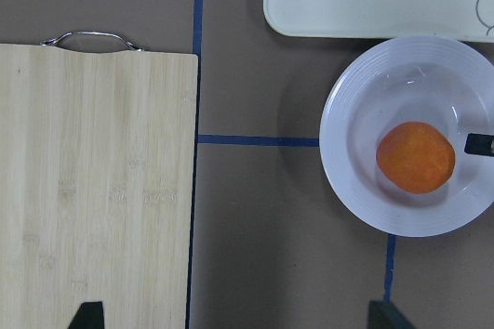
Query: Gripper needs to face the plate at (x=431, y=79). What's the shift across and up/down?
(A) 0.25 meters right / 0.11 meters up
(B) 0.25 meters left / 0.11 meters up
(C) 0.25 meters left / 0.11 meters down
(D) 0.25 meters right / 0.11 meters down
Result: (A) 0.25 meters right / 0.11 meters up
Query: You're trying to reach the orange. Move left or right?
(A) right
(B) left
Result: (A) right
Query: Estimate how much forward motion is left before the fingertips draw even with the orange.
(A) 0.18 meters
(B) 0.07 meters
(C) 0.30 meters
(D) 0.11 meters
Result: (C) 0.30 meters
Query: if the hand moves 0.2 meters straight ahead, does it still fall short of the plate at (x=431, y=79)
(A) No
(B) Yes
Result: (B) Yes
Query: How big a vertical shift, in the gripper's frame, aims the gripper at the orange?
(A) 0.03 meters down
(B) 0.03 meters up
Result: (B) 0.03 meters up
